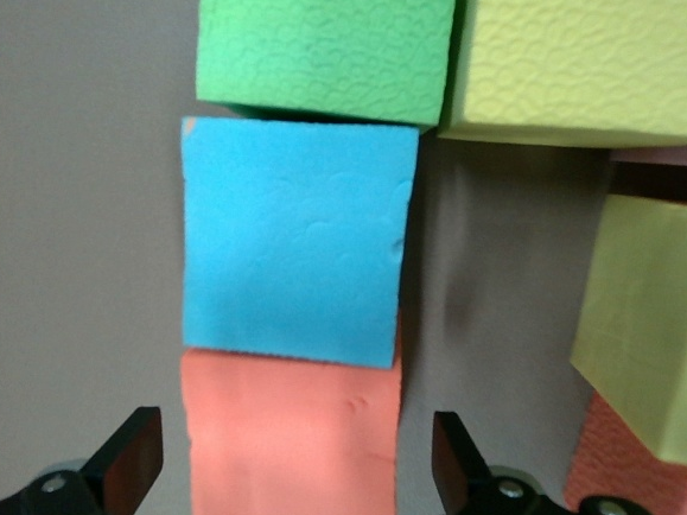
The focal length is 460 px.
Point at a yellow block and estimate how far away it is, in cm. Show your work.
Position in the image: (638, 344)
Endpoints: (637, 198), (637, 436)
Span in pixels = 436 - 198 = 238 px
Real span ≈ 6.9 cm
Depth = focal length × real span / span in pixels = 460 × 6.9 / 238 = 13.3 cm
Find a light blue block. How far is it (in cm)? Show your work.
Position in the image: (296, 208)
Endpoints: (289, 357), (300, 123)
Span in pixels = √((300 - 289)² + (357 - 123)²) = 234 px
Real span ≈ 6.0 cm
Depth = focal length × real span / span in pixels = 460 × 6.0 / 234 = 11.8 cm
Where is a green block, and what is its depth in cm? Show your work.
Position in the image: (332, 43)
Endpoints: (199, 36), (448, 49)
Span in pixels = √((448 - 199)² + (49 - 36)²) = 249 px
Real span ≈ 5.8 cm
Depth = focal length × real span / span in pixels = 460 × 5.8 / 249 = 10.7 cm
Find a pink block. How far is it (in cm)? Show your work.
Position in the image: (293, 437)
Endpoints: (191, 443), (395, 443)
Span in pixels = 395 - 191 = 204 px
Real span ≈ 5.8 cm
Depth = focal length × real span / span in pixels = 460 × 5.8 / 204 = 13.1 cm
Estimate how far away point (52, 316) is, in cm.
19.8
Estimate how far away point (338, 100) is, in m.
0.109
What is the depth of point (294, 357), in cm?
12.4
